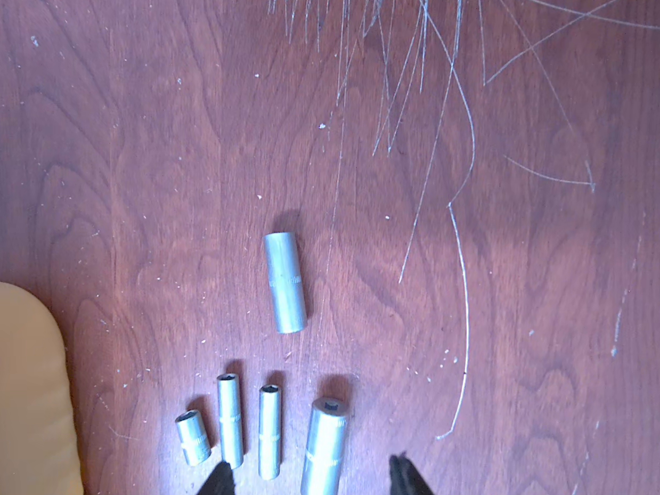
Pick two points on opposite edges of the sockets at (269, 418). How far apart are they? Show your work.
Actual span ≈ 4.9 cm
Opposite edges: (268, 480), (271, 385)
Apparent span = sqrt((271 - 268)^2 + (480 - 385)^2) = 95 px
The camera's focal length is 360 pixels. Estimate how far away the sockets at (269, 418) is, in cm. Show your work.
Distance = focal length * actual span / apparent span = 360 * 4.9 / 95 = 18.6 cm
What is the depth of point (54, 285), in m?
0.211
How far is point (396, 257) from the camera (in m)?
0.183
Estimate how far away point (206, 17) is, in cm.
18.6
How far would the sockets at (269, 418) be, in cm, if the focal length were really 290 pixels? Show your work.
Distance = focal length * actual span / apparent span = 290 * 4.9 / 95 = 15.0 cm
